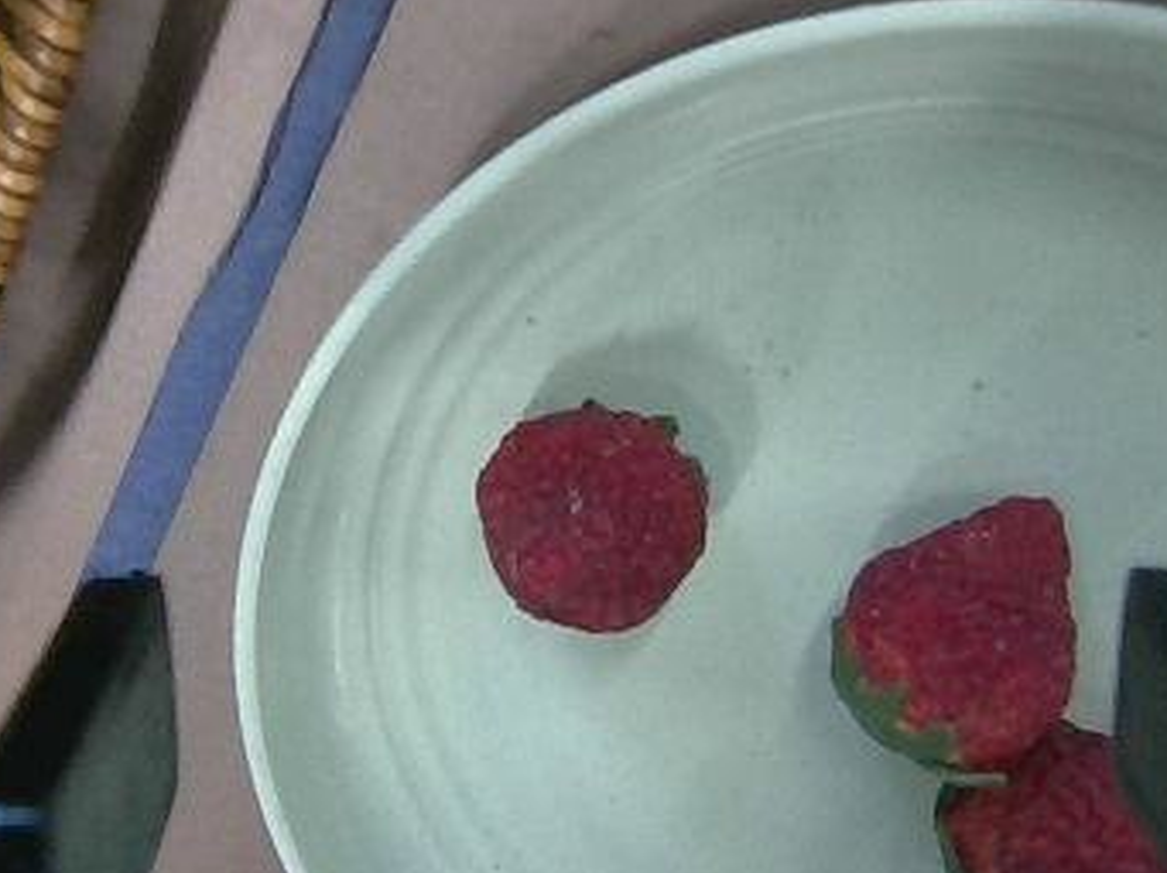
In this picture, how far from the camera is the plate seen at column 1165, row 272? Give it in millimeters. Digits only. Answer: 203
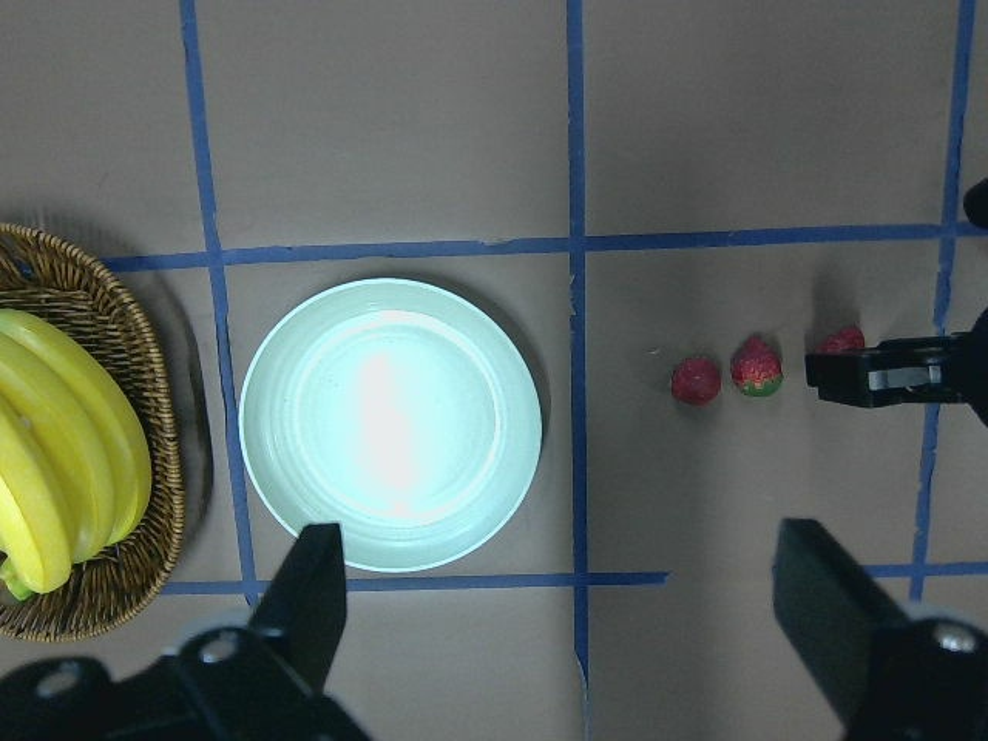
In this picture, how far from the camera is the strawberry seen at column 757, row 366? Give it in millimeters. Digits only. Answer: 456
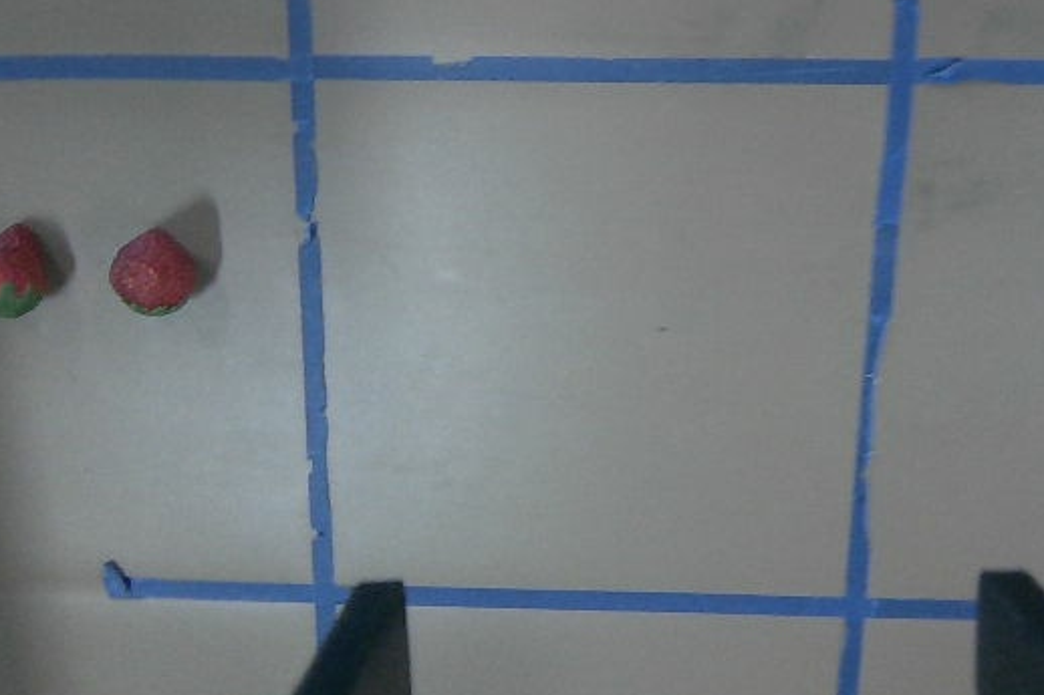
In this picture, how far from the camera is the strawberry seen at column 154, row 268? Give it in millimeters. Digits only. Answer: 375
